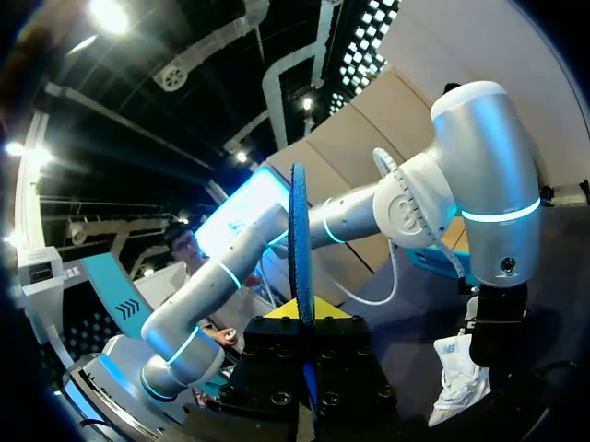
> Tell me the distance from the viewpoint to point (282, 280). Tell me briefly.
Approximately 2.27 m.
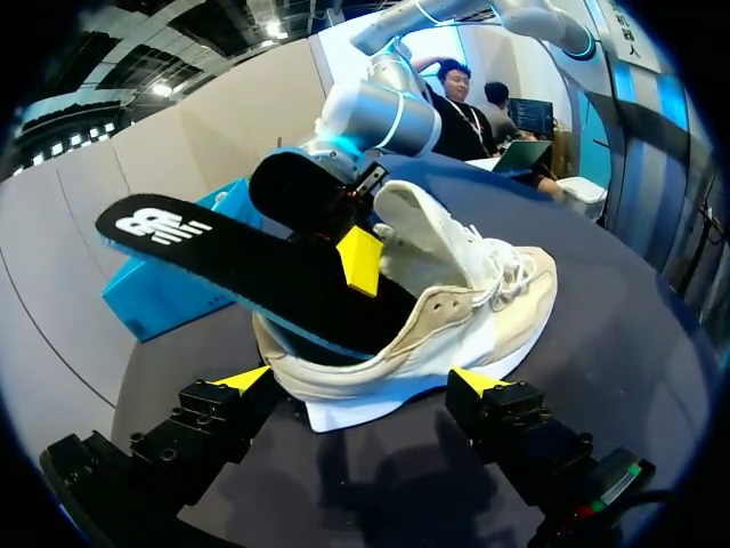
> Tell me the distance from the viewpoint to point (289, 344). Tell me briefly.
Approximately 0.14 m.
